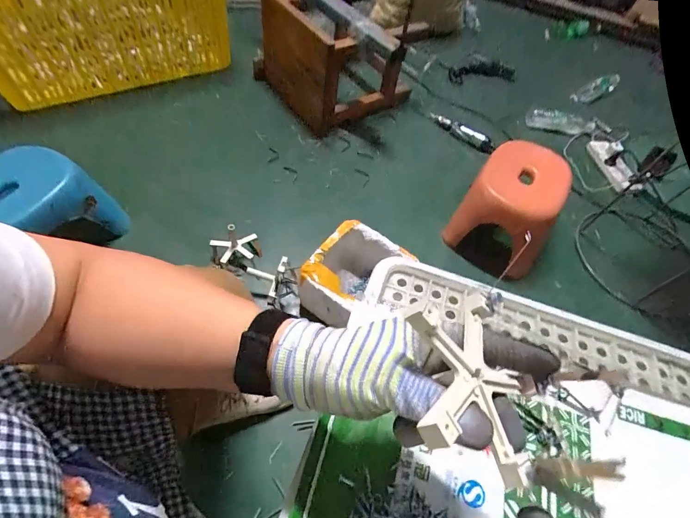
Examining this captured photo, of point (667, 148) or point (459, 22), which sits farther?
point (459, 22)

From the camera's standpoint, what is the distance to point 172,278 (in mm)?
301

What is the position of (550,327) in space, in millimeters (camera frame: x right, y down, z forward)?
(239, 80, 425)

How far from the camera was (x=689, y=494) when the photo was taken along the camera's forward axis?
0.332m

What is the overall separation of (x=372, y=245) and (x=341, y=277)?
12.2 cm

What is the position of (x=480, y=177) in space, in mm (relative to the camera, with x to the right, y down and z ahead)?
(334, -201, 896)

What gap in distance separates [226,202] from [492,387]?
4.111ft

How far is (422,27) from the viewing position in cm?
111.1

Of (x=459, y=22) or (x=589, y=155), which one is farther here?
(x=459, y=22)

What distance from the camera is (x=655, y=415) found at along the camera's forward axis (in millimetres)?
367

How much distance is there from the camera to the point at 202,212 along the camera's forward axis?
52.42 inches

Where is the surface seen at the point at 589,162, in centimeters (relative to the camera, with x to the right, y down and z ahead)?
(80.3, -31.8, 119.4)

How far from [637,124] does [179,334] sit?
1439mm

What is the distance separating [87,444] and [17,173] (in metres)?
0.697

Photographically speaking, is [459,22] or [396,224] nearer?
[396,224]

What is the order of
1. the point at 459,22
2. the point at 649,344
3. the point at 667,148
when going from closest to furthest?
the point at 649,344 → the point at 667,148 → the point at 459,22

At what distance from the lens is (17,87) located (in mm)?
1086

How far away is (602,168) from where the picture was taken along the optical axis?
1178 millimetres

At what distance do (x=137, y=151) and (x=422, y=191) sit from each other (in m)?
0.990

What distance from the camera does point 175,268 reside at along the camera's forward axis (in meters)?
0.316

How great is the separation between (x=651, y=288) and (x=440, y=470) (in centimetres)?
86.7

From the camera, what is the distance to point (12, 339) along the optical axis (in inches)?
8.91

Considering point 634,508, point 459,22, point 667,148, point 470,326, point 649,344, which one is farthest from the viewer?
point 459,22
